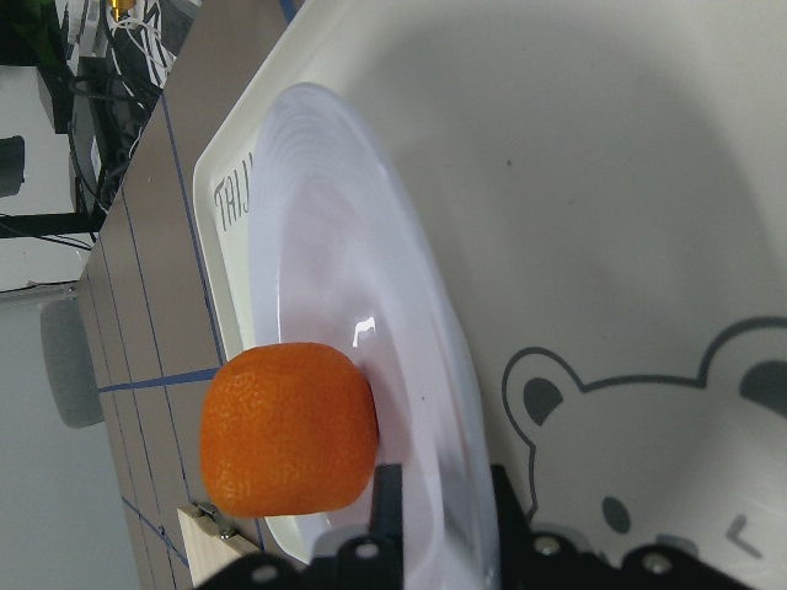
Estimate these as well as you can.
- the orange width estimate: 6.4 cm.
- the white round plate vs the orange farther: The white round plate.
